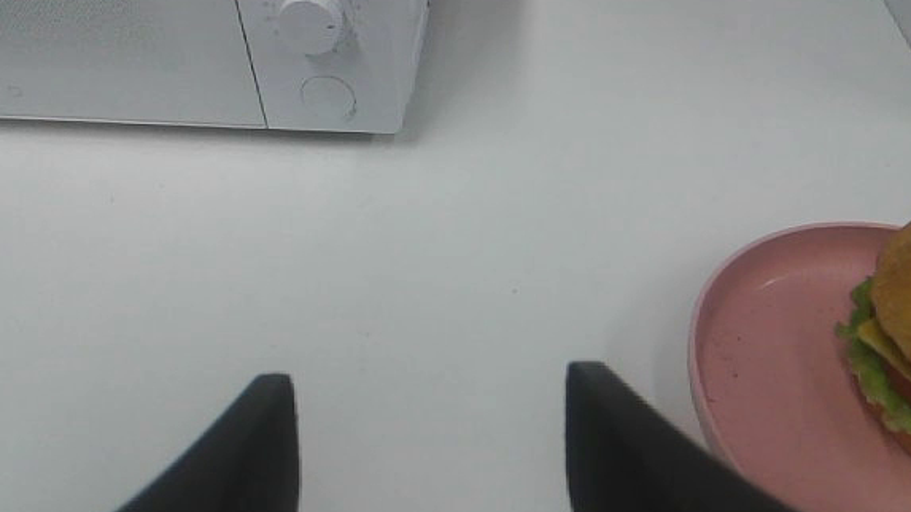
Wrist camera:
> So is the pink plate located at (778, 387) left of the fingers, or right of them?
right
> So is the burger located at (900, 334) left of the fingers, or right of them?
right
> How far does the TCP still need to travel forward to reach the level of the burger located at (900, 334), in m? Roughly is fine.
0.20 meters
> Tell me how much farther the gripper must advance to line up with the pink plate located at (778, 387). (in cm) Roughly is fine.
24 centimeters
